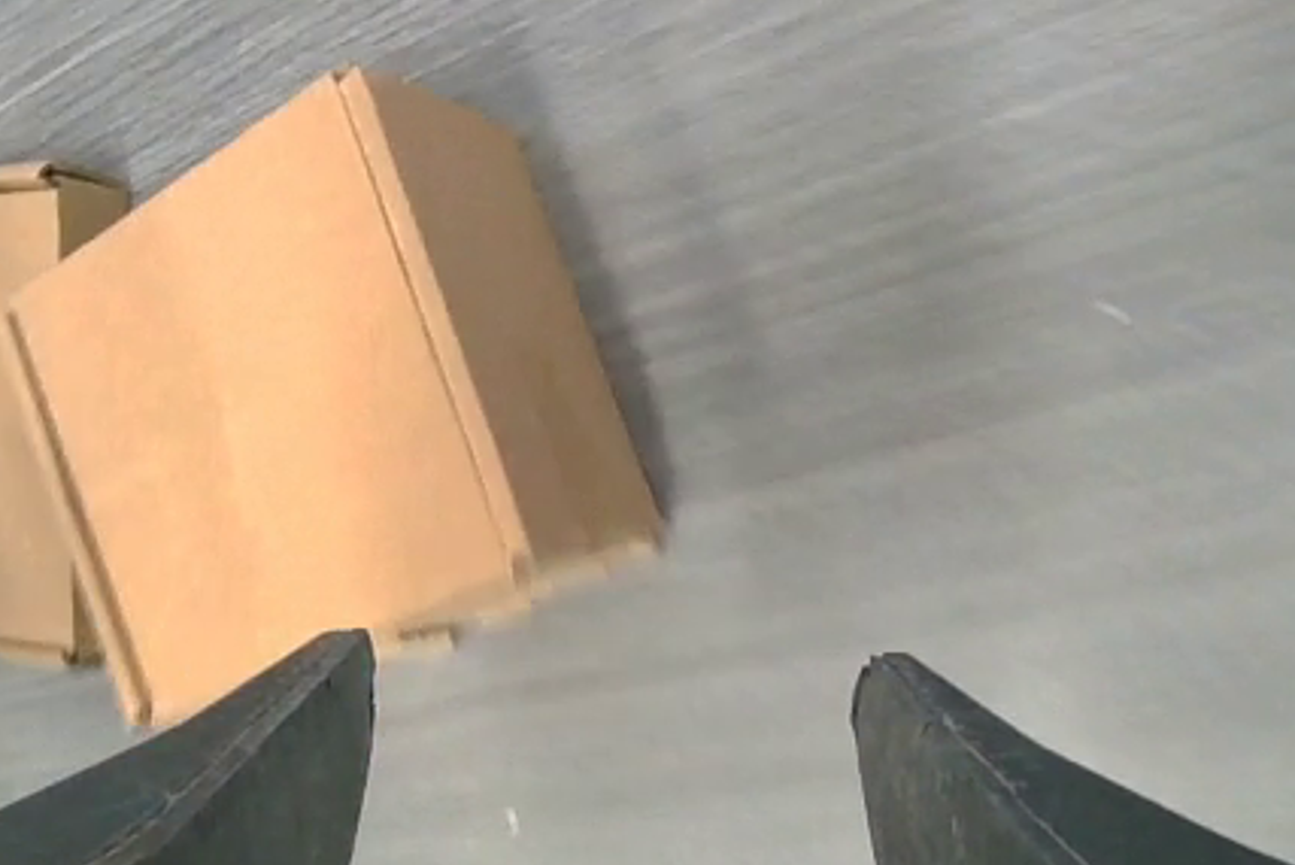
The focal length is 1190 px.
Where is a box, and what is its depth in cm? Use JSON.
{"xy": [319, 402], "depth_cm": 22.8}
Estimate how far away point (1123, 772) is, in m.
0.232
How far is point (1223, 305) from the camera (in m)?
0.216
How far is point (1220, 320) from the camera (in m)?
0.217
